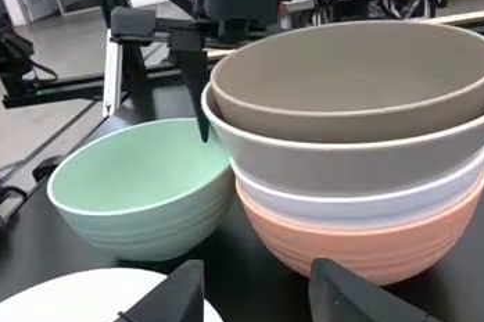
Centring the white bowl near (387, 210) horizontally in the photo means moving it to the left.
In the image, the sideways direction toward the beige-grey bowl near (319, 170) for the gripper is right.
